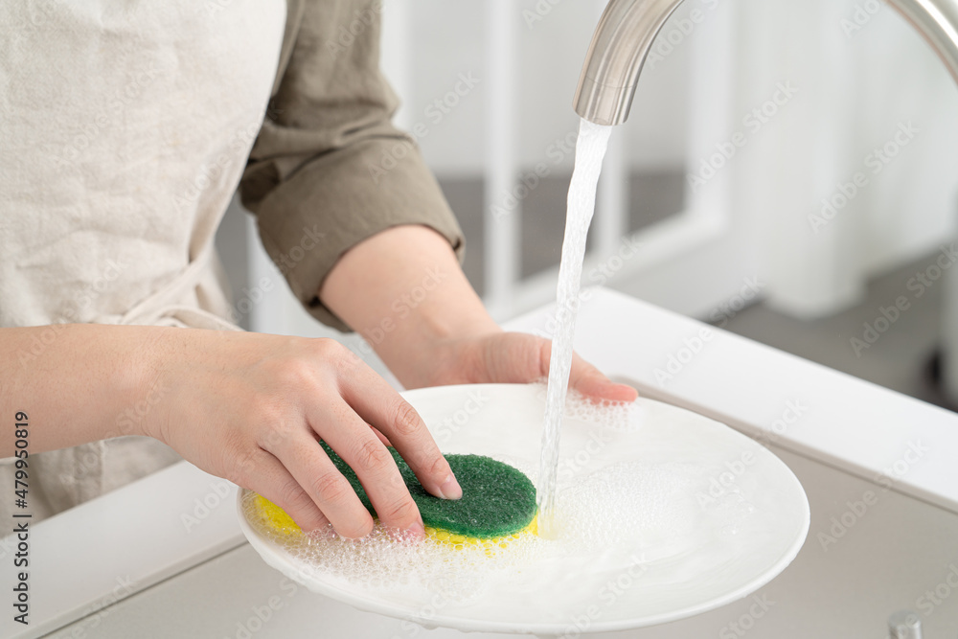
1. Is the camera more than 50 in away from the green and yellow sponge at (449, 518)? Answer yes or no.
No.
2. Is the camera more than 14 in away from the spot at pixel (259, 414)? Answer yes or no.
Yes.
3. Is the camera more than 58 in away from the spot at pixel (825, 536)? Answer yes or no.
No.
4. Is the camera more than 70 in away from the spot at pixel (844, 508)? Answer yes or no.
No.
5. Is the camera more than 70 in away from the spot at pixel (605, 480)? Answer yes or no.
No.
6. What distance is there between the spot at pixel (825, 536) and the green and yellow sponge at (449, 518)? (in inches)
9.0 in.
